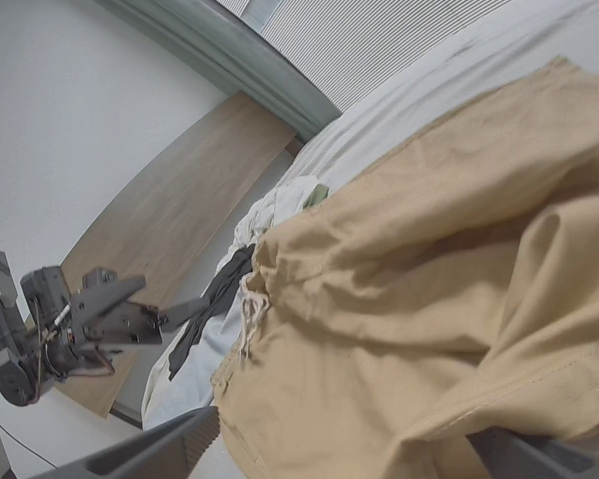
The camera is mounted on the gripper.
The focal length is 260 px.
[request] hey which is further back, pixel column 537, row 263 or pixel column 375, row 34
[reply] pixel column 375, row 34
[request] hey which is further back, pixel column 271, row 314 or pixel column 320, row 56
[reply] pixel column 320, row 56
[request] hey which is further back, pixel column 350, row 152 or pixel column 390, row 218
[reply] pixel column 350, row 152
[request] Is pixel column 272, row 200 nearer than 40 centimetres to the camera or not? True or false?
[reply] False.
